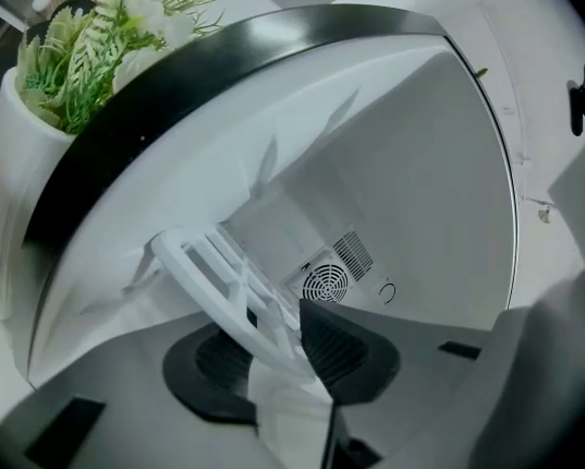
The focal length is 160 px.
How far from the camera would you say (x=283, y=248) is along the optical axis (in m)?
0.246

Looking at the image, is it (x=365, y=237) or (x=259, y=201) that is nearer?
(x=259, y=201)

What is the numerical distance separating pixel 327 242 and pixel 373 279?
12.5cm

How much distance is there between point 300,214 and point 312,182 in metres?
0.052

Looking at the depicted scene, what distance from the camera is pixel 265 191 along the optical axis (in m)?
0.231

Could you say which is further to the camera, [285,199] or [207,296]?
[285,199]

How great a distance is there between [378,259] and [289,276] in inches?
6.66

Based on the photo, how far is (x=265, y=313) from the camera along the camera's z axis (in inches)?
3.75

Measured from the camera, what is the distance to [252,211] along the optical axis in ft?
0.754

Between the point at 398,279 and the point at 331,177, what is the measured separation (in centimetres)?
24.5

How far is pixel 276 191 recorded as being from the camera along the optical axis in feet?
0.770

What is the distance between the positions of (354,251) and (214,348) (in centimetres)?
25.9

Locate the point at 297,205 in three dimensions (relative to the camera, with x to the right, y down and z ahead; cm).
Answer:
(0.9, -4.3, 24.4)

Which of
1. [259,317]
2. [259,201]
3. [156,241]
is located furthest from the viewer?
[259,201]

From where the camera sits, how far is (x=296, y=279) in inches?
10.05

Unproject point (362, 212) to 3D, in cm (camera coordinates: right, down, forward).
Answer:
(11.8, -3.7, 26.8)

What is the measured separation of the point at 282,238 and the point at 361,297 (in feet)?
0.617

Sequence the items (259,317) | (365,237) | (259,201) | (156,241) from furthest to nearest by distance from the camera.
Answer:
(365,237) > (259,201) > (259,317) > (156,241)

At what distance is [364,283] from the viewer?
290 millimetres

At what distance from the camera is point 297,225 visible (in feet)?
0.813

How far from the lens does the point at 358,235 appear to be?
10.78 inches

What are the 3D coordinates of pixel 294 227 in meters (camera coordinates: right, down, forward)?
(0.003, -0.011, 0.247)

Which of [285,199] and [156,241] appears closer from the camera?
[156,241]
